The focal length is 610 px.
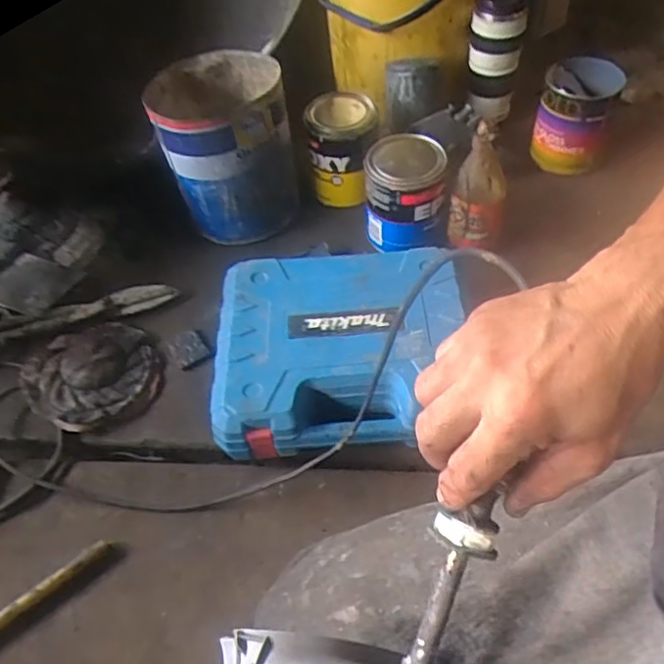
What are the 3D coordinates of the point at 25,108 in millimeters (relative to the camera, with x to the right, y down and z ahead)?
(-435, -318, 869)

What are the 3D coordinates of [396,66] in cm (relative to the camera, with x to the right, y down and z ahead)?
(8.9, -37.1, 85.3)

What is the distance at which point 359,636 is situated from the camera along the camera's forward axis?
413 millimetres

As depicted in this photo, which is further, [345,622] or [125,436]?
[125,436]

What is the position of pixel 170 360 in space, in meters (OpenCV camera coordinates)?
(-0.195, 0.035, 0.741)

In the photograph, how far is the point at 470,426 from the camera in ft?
0.95

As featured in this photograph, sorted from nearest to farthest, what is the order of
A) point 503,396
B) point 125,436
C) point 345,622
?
1. point 503,396
2. point 345,622
3. point 125,436

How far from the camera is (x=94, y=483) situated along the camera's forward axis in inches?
25.84

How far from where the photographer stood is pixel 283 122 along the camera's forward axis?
778 mm

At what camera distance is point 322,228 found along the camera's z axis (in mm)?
892

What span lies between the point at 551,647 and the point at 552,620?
0.02 metres

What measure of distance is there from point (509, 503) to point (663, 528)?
0.277 feet

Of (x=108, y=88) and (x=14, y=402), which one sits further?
(x=108, y=88)

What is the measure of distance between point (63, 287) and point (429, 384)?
654mm

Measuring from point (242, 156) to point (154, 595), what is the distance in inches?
19.98

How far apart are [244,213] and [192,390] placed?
24.9 centimetres

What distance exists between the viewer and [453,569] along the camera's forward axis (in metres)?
0.32

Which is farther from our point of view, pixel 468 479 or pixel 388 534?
pixel 388 534

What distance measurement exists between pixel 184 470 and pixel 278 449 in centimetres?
11.4

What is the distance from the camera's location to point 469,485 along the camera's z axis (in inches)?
11.03

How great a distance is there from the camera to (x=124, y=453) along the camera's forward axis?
2.227 feet

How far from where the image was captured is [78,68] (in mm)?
776

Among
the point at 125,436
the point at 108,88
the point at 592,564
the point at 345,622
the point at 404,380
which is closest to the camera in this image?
the point at 592,564
